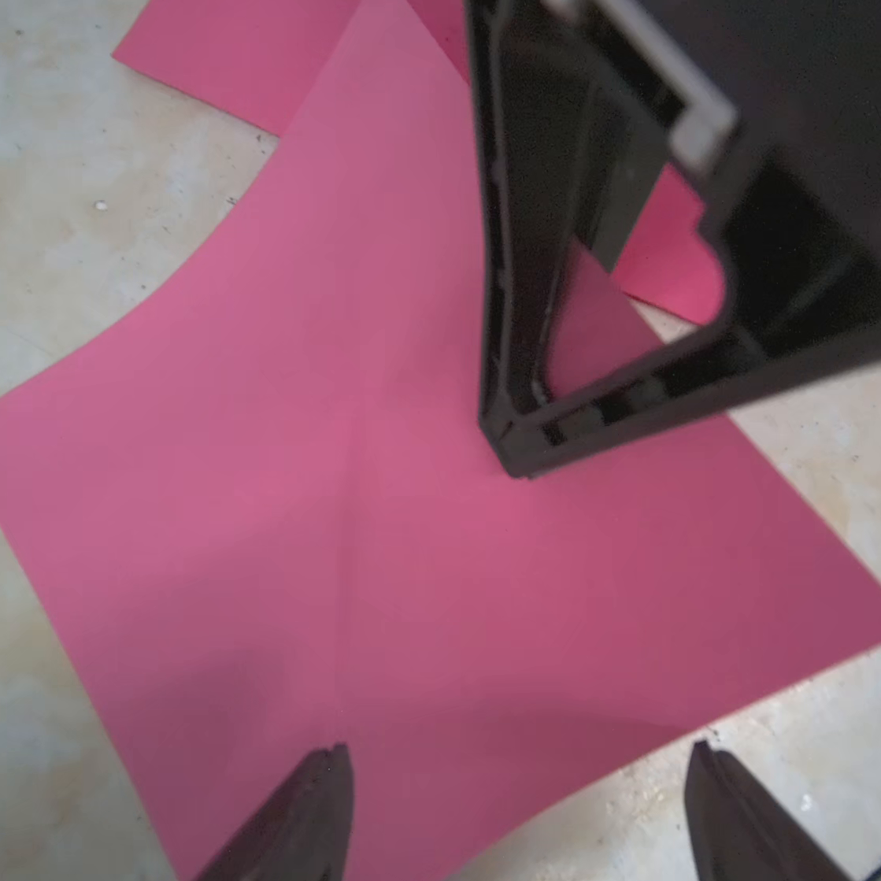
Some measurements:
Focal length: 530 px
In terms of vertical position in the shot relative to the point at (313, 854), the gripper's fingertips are further up.
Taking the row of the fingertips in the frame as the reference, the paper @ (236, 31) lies above it.
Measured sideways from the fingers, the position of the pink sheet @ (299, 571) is 57mm to the left.
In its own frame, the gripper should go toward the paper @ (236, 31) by 96mm to the left and 131mm up.
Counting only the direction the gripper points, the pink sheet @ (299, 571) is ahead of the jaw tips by 60mm.
